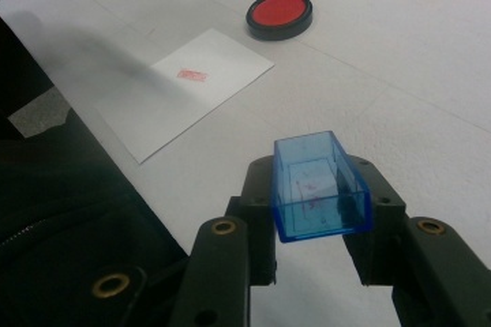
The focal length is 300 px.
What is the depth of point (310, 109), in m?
0.24
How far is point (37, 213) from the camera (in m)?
0.20
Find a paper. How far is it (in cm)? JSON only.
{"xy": [167, 98], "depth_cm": 27.4}
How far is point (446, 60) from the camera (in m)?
0.25
